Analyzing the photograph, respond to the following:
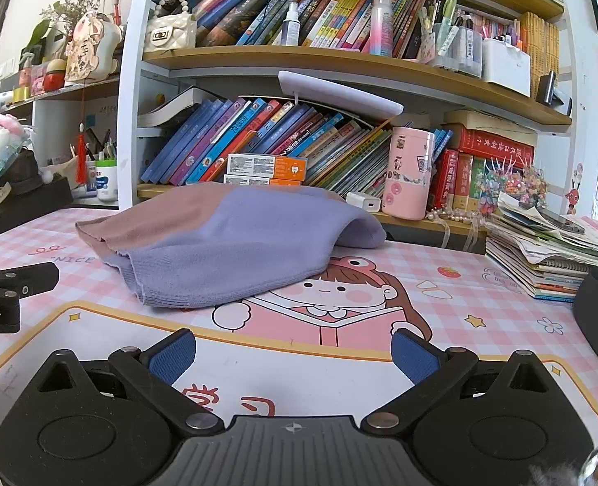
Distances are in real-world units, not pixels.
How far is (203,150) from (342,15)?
40.6 centimetres

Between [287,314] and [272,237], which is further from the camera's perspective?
[272,237]

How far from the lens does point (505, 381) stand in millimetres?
60

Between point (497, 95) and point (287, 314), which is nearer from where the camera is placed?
point (287, 314)

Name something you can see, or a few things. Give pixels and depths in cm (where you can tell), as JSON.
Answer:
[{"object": "pink cylinder", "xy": [409, 173], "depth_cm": 50.6}, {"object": "white charger", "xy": [364, 202]}]

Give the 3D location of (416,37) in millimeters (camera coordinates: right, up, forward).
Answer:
(248, 435, 510)

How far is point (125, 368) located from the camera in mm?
68

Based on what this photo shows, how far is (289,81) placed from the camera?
45.9 centimetres

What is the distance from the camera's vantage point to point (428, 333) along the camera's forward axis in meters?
0.264

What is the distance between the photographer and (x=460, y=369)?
0.070 m

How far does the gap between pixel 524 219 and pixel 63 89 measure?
41.38 inches

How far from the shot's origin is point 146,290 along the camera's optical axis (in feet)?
0.848

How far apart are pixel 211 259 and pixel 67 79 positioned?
613mm

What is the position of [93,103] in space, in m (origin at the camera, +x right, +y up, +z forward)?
(-0.675, 0.476, 0.781)

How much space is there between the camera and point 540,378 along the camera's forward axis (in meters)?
0.060

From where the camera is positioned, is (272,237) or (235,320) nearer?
(235,320)

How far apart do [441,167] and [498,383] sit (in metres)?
0.595

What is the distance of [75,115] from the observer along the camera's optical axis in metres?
0.746
